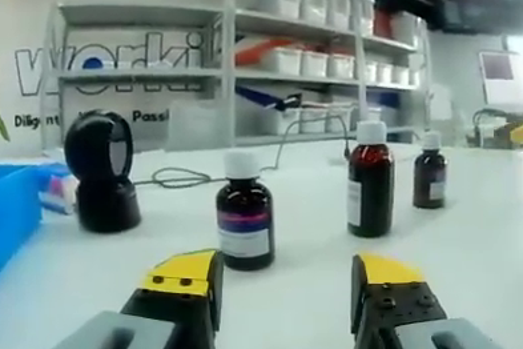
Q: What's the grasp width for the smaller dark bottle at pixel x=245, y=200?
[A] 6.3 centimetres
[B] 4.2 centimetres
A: [B]
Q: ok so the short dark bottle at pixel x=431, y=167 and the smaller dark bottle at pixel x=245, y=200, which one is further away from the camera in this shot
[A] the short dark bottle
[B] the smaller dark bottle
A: [A]
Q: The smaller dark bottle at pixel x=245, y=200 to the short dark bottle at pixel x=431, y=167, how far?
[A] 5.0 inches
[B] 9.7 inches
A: [B]
